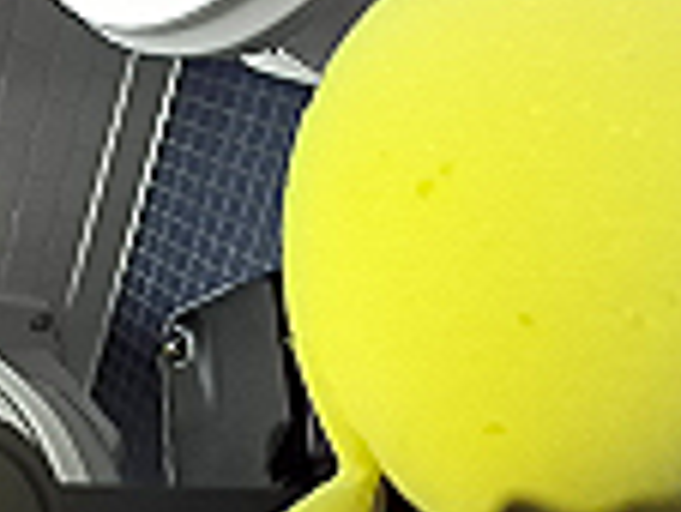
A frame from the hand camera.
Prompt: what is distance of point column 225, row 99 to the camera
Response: 114.5 centimeters

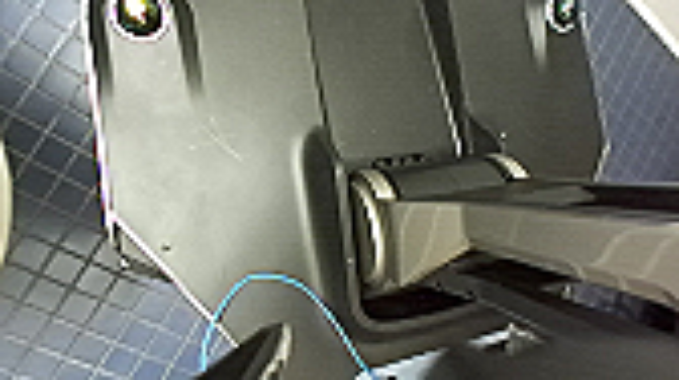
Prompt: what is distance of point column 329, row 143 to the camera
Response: 38.8 centimeters

